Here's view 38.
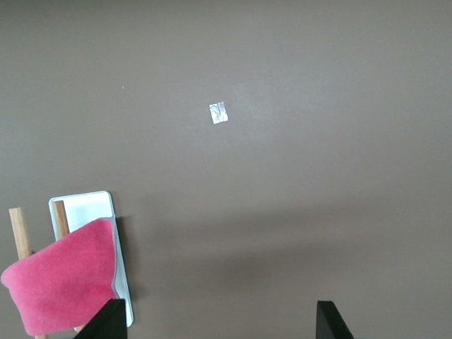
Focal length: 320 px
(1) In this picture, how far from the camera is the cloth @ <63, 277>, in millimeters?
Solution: Around 444 mm
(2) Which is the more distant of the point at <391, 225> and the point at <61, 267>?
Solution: The point at <391, 225>
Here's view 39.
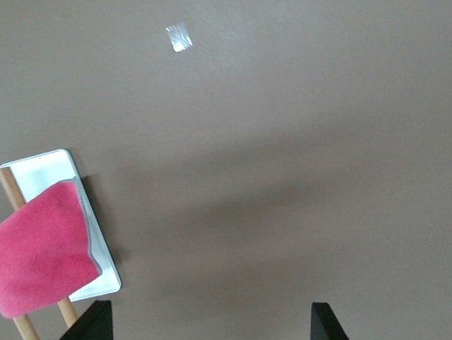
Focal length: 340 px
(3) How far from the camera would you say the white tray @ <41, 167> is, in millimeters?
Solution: Around 504 mm
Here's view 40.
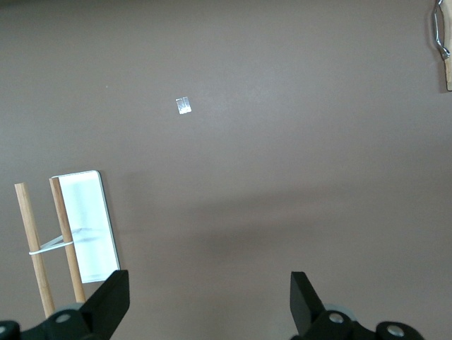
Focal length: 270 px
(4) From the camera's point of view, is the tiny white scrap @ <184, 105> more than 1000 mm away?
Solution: Nope
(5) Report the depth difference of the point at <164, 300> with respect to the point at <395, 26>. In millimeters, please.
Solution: Around 88 mm
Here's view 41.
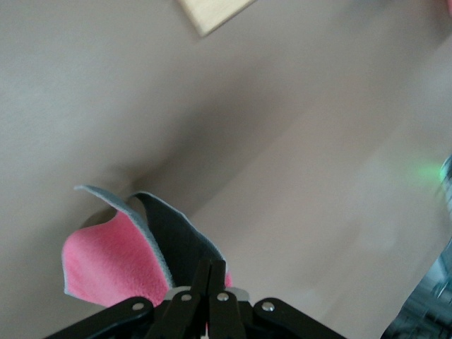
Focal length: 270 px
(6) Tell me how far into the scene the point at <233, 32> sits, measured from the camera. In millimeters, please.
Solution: Around 423 mm
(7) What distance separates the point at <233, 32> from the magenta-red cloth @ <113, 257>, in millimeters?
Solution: Around 361 mm
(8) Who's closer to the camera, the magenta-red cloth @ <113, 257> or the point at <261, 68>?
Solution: The magenta-red cloth @ <113, 257>
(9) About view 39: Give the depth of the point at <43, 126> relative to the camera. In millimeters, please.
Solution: Around 492 mm
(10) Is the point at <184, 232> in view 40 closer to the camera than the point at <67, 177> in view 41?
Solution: Nope
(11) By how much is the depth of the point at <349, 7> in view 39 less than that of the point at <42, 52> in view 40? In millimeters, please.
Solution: 113 mm
